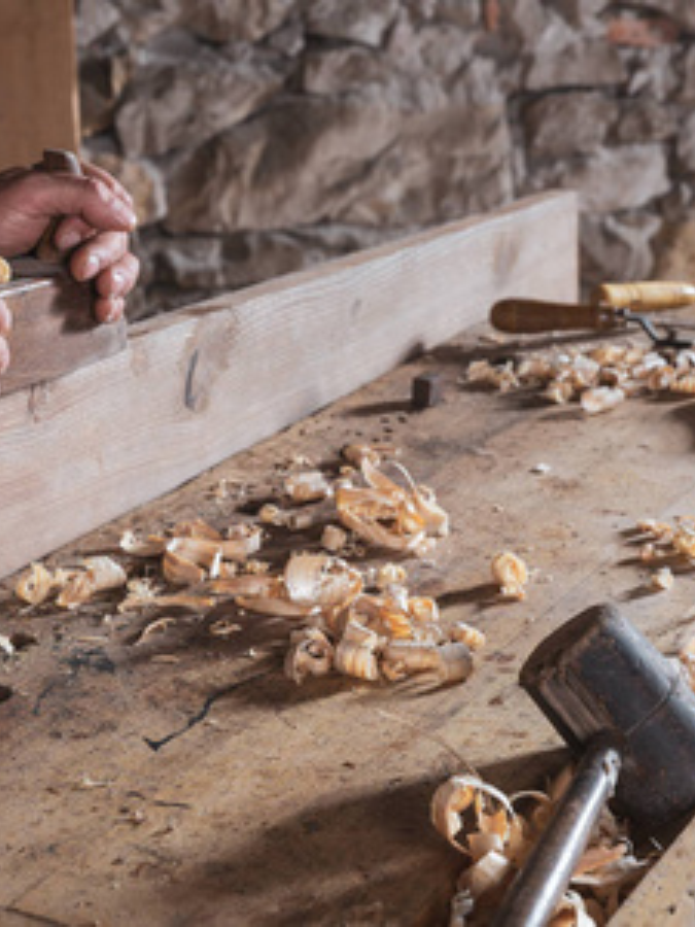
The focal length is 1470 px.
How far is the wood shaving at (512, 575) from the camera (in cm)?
132.8
